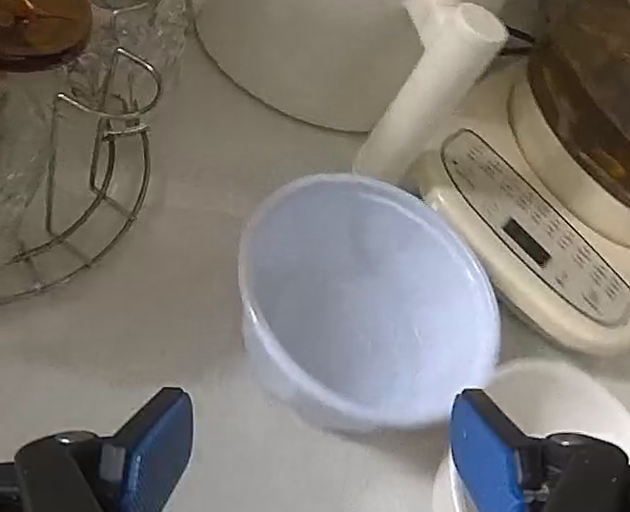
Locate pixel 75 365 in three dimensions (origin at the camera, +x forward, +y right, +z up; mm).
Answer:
(278, -97, -45)

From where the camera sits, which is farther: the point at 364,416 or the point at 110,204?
the point at 110,204

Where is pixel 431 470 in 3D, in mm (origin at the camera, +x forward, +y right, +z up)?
(313, 53, -98)

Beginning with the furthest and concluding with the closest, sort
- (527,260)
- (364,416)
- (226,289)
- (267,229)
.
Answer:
(527,260), (226,289), (267,229), (364,416)

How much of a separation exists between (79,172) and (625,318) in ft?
0.965

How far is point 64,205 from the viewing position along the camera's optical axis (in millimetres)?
306

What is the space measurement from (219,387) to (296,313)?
0.172 feet

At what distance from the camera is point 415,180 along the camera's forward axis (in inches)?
14.97

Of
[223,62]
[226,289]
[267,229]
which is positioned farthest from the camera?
[223,62]

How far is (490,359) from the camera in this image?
0.982 ft

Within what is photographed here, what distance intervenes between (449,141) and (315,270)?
0.391 ft

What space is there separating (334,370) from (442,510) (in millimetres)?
80

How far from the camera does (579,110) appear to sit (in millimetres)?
372

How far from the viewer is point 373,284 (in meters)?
0.337

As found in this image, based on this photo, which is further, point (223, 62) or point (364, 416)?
point (223, 62)

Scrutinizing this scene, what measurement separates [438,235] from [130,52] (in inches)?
6.49

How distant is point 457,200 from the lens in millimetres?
364

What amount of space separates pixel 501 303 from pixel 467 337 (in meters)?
0.083

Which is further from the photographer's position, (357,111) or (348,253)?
(357,111)

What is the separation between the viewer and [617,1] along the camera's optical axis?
33.9 cm

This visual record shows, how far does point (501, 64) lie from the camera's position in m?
0.483

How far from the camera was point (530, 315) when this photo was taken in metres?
0.354

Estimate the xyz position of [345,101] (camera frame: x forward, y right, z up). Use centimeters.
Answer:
(38.3, 1.6, 8.4)
